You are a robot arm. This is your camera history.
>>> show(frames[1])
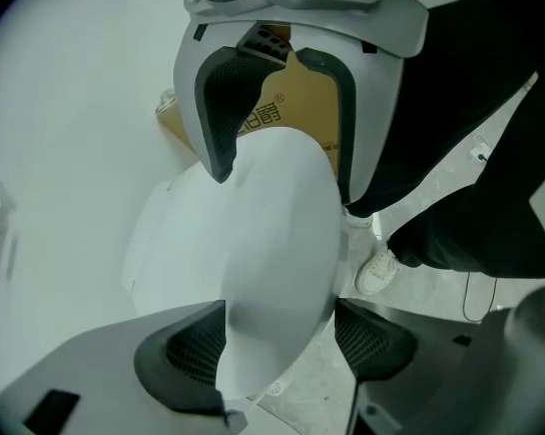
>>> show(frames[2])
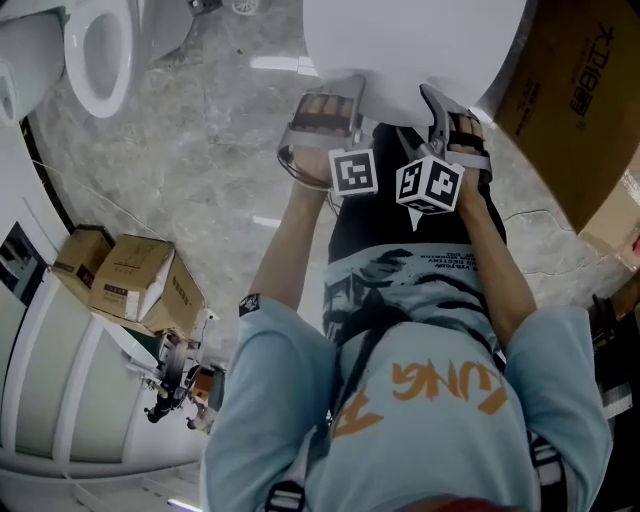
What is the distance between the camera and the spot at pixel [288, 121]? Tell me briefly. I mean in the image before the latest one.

Around 0.510 metres.

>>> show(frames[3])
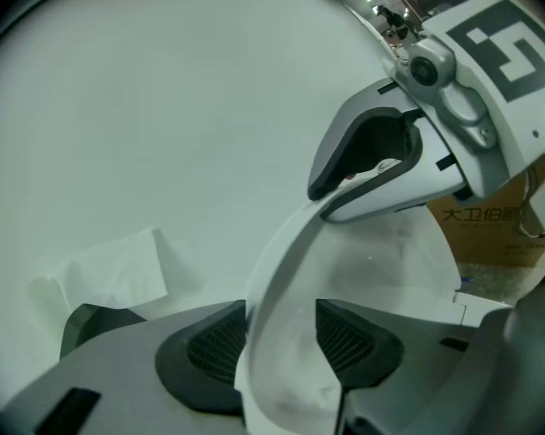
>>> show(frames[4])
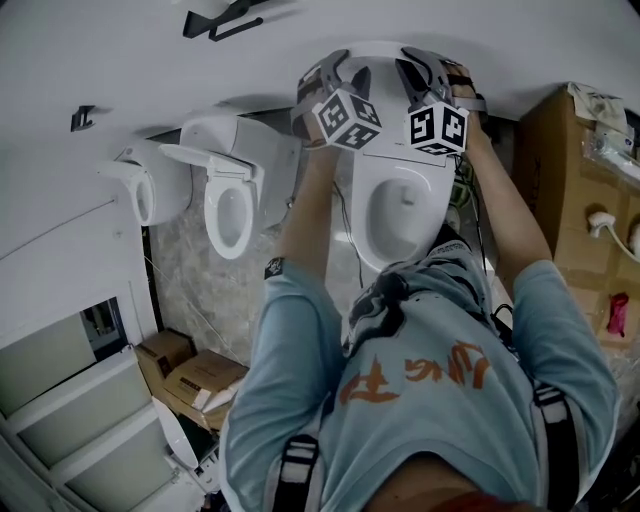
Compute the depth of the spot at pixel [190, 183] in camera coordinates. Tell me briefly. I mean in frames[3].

It's roughly 0.224 metres from the lens.

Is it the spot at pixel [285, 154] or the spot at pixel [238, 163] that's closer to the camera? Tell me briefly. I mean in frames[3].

That would be the spot at pixel [238, 163].

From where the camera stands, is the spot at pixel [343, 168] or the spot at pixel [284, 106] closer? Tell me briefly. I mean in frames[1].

Closer: the spot at pixel [343, 168]

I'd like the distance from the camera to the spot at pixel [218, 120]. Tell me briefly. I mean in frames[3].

It's roughly 0.245 metres from the lens.

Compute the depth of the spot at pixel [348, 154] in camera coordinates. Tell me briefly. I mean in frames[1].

Maybe 0.073 metres.

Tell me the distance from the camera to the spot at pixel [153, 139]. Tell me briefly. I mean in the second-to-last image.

0.195 metres or so.

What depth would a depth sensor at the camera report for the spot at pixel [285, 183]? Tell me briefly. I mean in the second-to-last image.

I'd estimate 0.306 metres.

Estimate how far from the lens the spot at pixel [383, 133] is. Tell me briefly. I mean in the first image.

0.058 metres.

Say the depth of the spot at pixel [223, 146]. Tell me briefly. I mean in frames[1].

Estimated at 0.100 metres.

